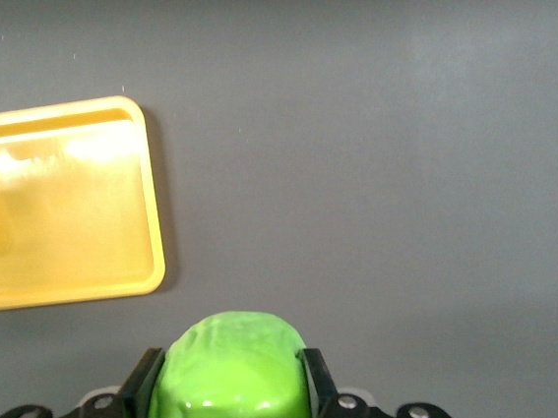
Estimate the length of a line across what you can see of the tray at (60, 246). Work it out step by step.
True size ~ 27.4 cm
Opposite edges: (31, 109), (53, 304)
Apparent size = sqrt((53 - 31)**2 + (304 - 109)**2) = 196 px
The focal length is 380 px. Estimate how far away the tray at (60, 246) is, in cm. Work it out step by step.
Distance from the camera = focal length * true size / apparent size = 380 * 27.4 / 196 = 53.1 cm
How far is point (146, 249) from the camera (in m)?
0.543
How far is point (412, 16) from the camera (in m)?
0.499
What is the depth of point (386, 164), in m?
0.518
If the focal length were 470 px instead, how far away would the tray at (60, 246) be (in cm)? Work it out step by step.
Distance from the camera = focal length * true size / apparent size = 470 * 27.4 / 196 = 65.7 cm
